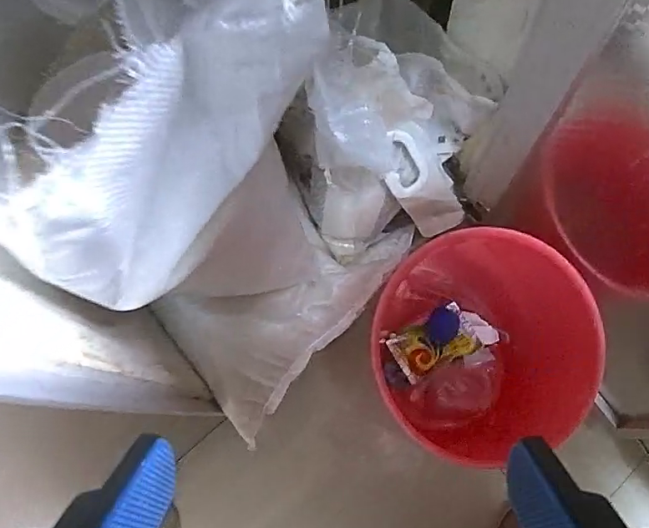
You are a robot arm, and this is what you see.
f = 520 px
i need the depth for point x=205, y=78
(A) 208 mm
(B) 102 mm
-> A
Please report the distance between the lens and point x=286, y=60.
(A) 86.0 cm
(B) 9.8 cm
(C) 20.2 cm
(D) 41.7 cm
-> C
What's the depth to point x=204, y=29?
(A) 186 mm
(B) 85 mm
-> A
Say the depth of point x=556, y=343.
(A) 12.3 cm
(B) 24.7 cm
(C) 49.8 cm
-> C
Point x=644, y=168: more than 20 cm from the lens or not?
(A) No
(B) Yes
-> B
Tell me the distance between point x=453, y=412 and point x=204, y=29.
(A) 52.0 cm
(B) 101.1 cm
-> A
